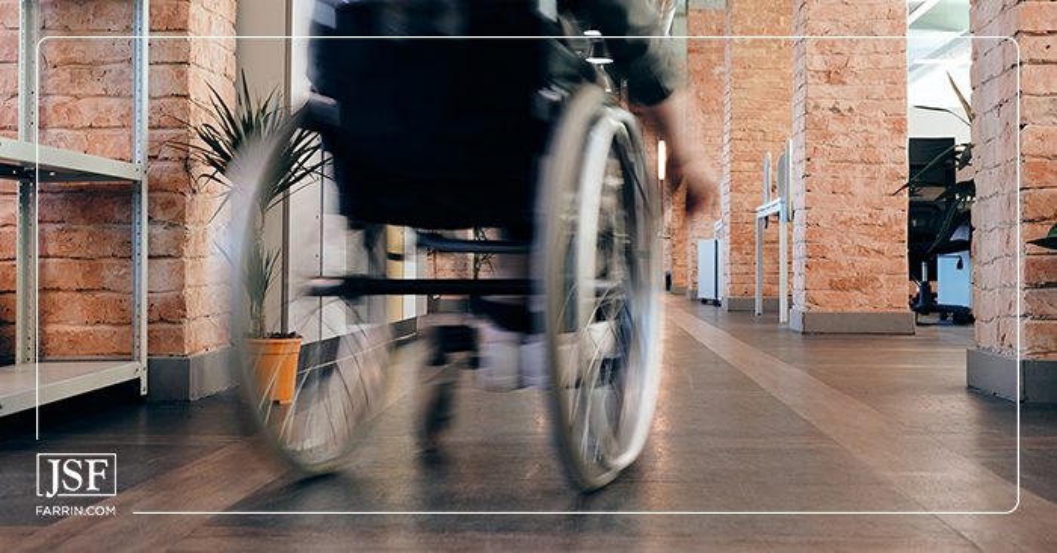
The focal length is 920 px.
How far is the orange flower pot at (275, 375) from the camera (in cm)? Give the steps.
Opposite edges: (280, 337), (280, 404)
Physical span ≈ 13.2 cm
Apparent span = 404 - 337 = 67 px
Depth = focal length × physical span / apparent span = 920 × 13.2 / 67 = 181.3 cm
